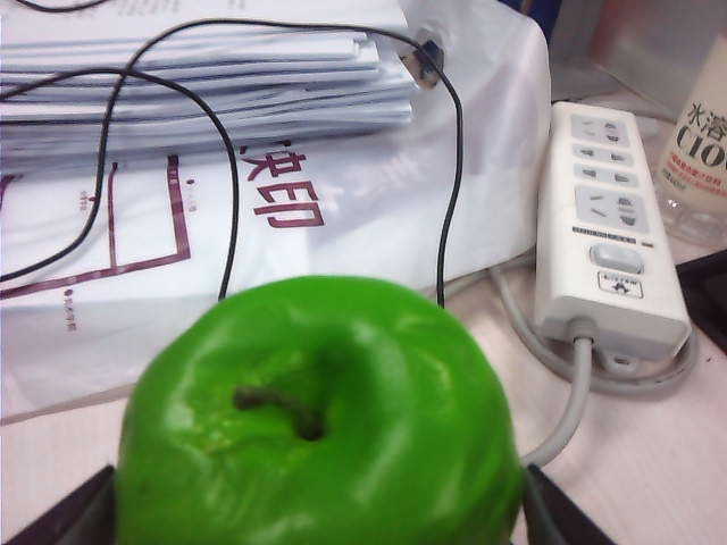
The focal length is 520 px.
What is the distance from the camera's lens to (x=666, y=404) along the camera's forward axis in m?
0.23

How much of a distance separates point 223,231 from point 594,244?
0.18m

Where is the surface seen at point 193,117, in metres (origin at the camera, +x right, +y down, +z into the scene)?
(-0.096, -0.084, 0.283)

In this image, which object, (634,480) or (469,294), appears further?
(469,294)

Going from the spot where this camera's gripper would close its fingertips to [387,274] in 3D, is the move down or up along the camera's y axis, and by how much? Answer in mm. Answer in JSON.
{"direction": "up", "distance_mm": 36}

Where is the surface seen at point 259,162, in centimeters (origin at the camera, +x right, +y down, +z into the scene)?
(-6.3, -6.1, 29.4)

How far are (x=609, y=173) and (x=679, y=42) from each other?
18.5 cm

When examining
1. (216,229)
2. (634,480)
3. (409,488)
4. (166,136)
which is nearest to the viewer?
(409,488)

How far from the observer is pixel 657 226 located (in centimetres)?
25.5

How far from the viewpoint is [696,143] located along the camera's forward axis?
28.0 centimetres

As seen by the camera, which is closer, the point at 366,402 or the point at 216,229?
the point at 366,402

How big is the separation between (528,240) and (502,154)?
0.157ft

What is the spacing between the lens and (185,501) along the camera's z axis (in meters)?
0.08

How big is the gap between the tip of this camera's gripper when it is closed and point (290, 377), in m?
0.02

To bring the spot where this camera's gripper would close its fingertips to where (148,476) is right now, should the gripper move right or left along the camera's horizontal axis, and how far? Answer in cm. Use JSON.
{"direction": "left", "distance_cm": 2.5}

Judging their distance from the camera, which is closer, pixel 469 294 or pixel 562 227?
pixel 562 227

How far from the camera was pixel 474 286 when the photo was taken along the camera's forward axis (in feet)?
0.91

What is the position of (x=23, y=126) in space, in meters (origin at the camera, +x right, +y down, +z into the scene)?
(-0.182, -0.076, 0.271)

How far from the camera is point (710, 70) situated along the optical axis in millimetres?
268

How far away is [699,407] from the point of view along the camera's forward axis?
0.23 metres

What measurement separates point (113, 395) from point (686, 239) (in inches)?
12.56

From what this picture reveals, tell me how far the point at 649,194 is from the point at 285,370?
0.25m

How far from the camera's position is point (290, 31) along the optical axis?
11.84 inches

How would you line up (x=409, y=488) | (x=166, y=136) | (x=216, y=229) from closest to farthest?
(x=409, y=488), (x=216, y=229), (x=166, y=136)

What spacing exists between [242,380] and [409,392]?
3.1cm

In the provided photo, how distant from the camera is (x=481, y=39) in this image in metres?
0.33

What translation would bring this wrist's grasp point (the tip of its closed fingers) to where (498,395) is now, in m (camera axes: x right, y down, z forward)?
(0.033, -0.014, 0.001)
